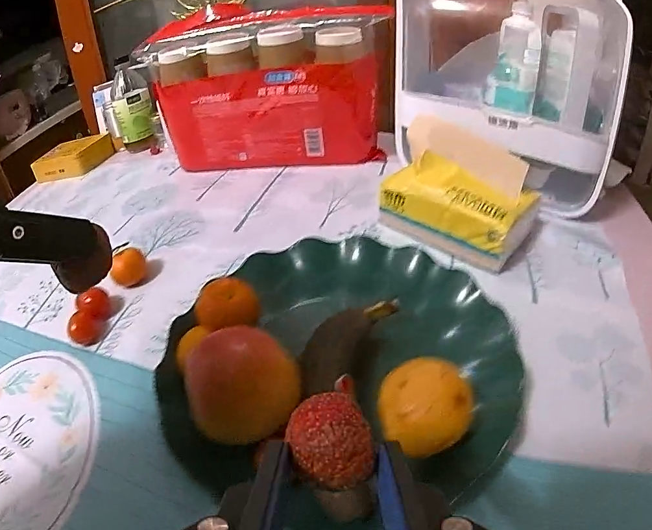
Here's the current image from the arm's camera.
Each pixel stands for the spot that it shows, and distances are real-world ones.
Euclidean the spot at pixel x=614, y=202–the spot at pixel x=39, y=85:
79 inches
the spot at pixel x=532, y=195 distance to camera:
14 inches
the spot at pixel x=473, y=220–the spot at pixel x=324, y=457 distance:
11 inches
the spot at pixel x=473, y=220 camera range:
13 inches
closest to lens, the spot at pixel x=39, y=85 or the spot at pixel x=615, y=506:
The spot at pixel x=615, y=506
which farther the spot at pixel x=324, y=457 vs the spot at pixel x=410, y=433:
The spot at pixel x=410, y=433
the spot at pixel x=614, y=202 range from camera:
18 inches
